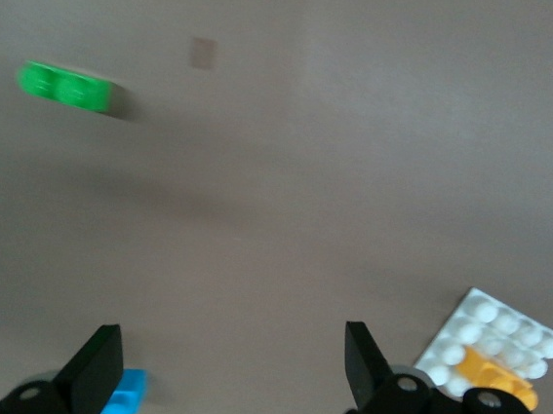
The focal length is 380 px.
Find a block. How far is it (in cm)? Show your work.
Location: (40, 80)
Edge pixels: (60, 102), (69, 71)
Apparent size = √((69 - 60)² + (102 - 71)²) = 32 px
Actual size ≈ 3.0 cm
Depth = focal length × actual size / apparent size = 380 × 3.0 / 32 = 35.6 cm
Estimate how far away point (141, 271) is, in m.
0.432
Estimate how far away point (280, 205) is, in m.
0.417
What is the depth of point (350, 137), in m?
0.403
